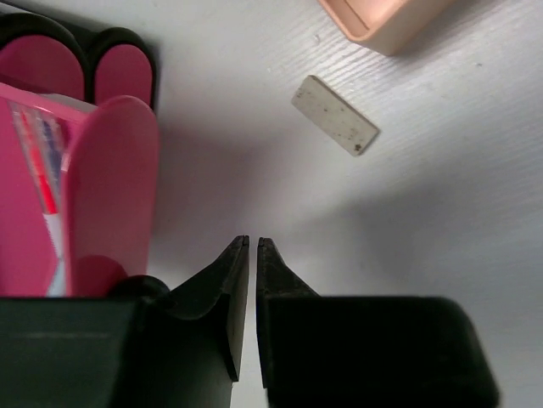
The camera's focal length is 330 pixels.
Estimate the real-world distance between the point at [153, 94] and the point at [270, 197]. [inches]

5.0 inches

Between the point at [153, 94] and the point at [92, 71], what's closest to the camera?

The point at [92, 71]

What's the z-distance of the point at [355, 53] from the camera (inches)?

7.6 inches

Tell me the distance from the viewpoint to the point at [270, 197]. [inches]

9.9 inches

Please tell me the depth of the point at [79, 231] as seen from the camera. [inches]

4.5 inches

What distance separates the point at [245, 274] from the camera (inches)?

5.3 inches

What depth would a depth sensor at the camera report for the point at [320, 203] (inches)?

9.3 inches

